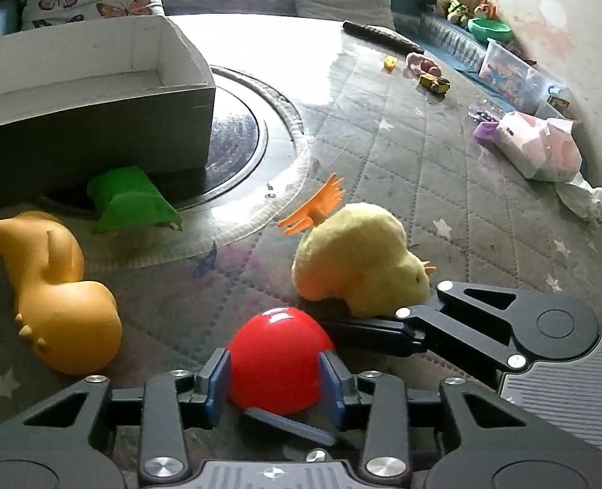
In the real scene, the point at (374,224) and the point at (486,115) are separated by 0.449 m, point to point.
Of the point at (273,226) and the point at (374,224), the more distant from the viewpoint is the point at (273,226).
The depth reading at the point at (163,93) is 0.223 m.
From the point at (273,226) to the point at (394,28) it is 2.188 m.
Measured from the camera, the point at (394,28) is 1.958 m away.
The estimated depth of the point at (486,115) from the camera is 0.513 m.
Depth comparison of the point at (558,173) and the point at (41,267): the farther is the point at (558,173).
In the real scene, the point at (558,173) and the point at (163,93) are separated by 0.484 m, point to point.
